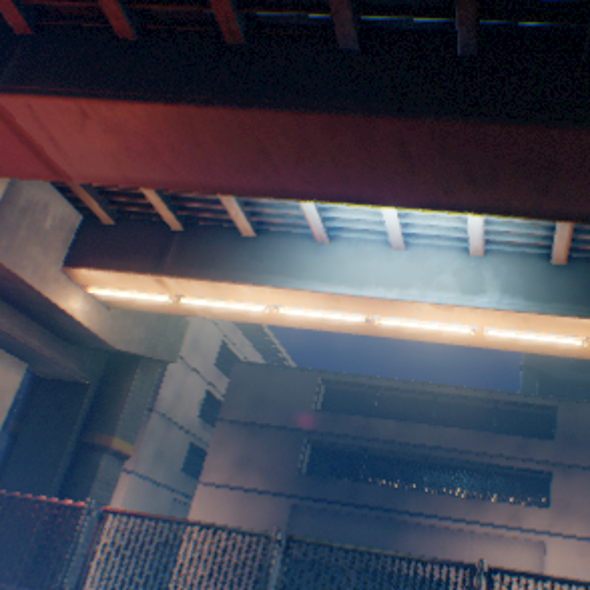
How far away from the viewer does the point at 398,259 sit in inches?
559

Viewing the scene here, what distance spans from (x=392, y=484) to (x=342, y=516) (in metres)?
2.70

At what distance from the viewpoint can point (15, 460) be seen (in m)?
19.6

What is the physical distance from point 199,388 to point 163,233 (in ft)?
68.9

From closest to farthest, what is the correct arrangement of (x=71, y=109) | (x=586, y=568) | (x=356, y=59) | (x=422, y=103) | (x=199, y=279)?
(x=422, y=103) → (x=356, y=59) → (x=71, y=109) → (x=199, y=279) → (x=586, y=568)

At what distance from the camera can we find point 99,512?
28.8ft

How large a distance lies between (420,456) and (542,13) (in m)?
22.8

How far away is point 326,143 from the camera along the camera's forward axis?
32.2 ft

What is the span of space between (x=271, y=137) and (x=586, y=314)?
7186 millimetres

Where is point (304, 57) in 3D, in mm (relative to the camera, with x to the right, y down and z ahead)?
(256, -3456, 9942)

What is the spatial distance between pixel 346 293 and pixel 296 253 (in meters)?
1.62

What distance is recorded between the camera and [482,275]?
44.0 ft

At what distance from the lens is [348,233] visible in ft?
48.7

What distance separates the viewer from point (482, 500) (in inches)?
1023

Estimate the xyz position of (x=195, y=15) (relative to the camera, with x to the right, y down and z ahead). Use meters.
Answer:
(-1.33, -4.19, 10.68)

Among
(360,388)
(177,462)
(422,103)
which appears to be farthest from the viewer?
(177,462)

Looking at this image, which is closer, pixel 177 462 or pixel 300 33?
pixel 300 33

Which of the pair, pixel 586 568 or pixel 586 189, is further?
pixel 586 568

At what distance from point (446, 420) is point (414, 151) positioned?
22.0 meters

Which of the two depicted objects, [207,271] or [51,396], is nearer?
[207,271]

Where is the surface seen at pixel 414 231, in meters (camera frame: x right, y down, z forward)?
(2.70, -1.36, 13.95)

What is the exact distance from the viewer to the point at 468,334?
14352 mm

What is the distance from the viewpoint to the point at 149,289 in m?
16.6
